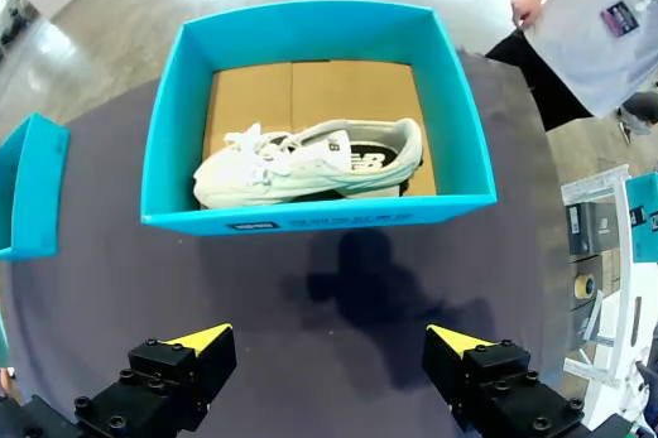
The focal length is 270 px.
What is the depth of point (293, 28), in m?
0.305
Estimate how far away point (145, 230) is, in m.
0.359
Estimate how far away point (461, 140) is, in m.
0.283
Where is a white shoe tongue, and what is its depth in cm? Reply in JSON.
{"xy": [331, 149], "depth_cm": 27.8}
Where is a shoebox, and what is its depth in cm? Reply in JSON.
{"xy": [292, 67], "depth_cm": 38.5}
